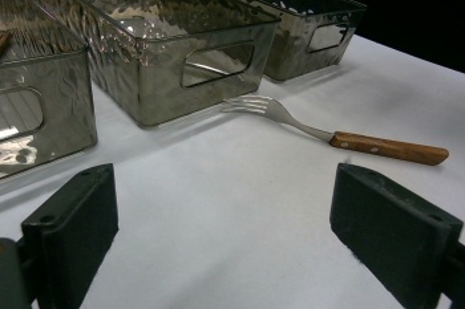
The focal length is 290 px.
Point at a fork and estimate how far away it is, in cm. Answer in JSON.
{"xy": [254, 104], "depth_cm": 30.0}
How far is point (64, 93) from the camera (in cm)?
17.8
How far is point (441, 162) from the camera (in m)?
0.25
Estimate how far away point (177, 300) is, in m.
0.15
